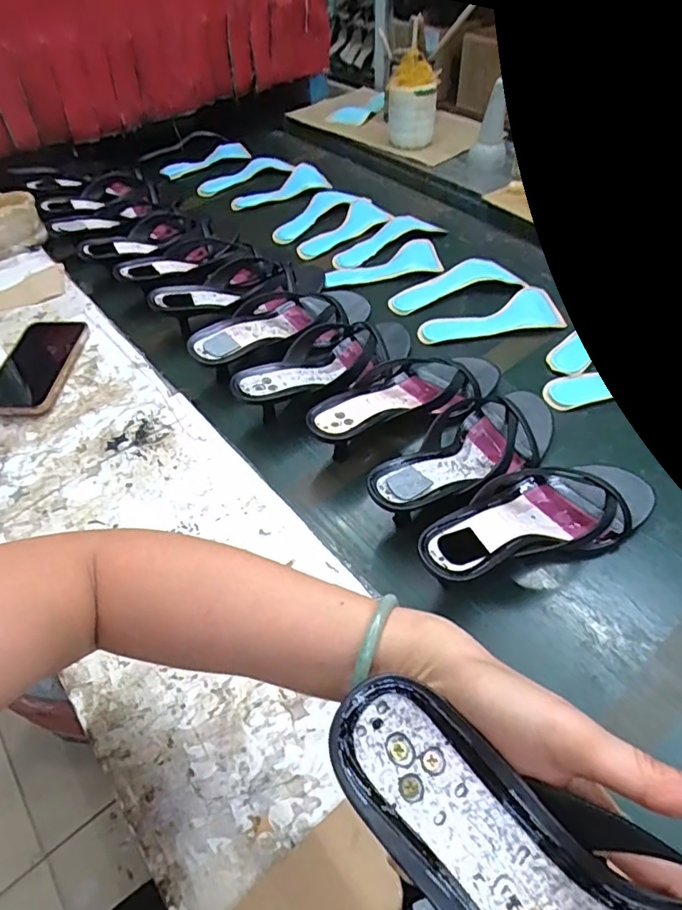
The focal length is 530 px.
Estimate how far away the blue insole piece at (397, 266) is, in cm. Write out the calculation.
Edges: (325, 273), (438, 256)
Physical span ≈ 18.6 cm
Span in the image = √((438 - 325)² + (273 - 256)²) = 114 px
Depth = focal length × physical span / span in the image = 530 × 18.6 / 114 = 86.5 cm
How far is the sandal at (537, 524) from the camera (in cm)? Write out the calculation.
Edges: (417, 543), (656, 496)
Physical span ≈ 22.4 cm
Span in the image = √((656 - 417)² + (543 - 496)²) = 244 px
Depth = focal length × physical span / span in the image = 530 × 22.4 / 244 = 48.7 cm
